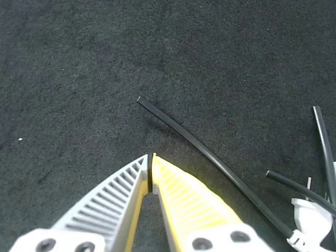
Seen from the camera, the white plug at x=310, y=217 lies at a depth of 0.141 m.
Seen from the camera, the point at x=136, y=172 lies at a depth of 0.114 m.
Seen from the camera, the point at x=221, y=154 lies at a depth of 0.168 m.
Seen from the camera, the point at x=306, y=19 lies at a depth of 0.212 m.
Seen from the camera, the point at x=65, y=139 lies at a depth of 0.173 m.
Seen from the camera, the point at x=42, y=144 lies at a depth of 0.172 m.
